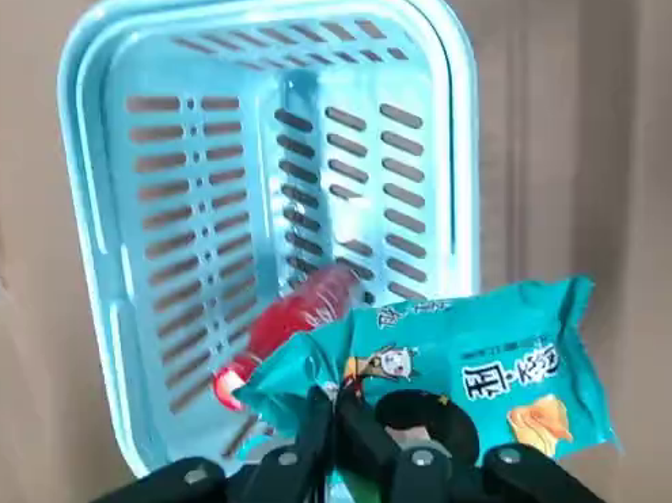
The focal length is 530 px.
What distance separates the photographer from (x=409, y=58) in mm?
386

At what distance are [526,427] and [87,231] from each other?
27.1 cm

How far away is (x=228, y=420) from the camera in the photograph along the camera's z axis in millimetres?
411

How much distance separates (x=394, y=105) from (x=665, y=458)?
0.373 meters

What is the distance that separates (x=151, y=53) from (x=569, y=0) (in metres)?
0.291

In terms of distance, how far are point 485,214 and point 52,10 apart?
0.444m

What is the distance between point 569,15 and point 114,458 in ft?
2.127

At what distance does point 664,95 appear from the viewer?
359 millimetres

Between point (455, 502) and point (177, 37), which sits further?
point (177, 37)

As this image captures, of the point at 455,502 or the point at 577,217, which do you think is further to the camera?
the point at 577,217

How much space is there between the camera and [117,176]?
326mm

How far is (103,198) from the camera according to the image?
31.9 cm

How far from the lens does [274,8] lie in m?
0.260

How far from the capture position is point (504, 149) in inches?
15.93

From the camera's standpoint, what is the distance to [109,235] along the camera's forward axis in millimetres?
325

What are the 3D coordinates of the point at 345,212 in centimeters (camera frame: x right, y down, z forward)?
(0.9, -3.5, 45.8)

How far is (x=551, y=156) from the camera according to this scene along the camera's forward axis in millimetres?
395

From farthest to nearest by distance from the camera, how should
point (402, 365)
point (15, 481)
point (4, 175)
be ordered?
point (15, 481), point (4, 175), point (402, 365)

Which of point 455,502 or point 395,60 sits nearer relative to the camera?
point 455,502

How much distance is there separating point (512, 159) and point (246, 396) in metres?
0.320

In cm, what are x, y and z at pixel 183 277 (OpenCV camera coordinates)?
(-10.9, 1.8, 38.9)

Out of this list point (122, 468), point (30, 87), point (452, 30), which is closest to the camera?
point (452, 30)

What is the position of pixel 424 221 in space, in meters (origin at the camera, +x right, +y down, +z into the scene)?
(0.074, -0.025, 0.436)
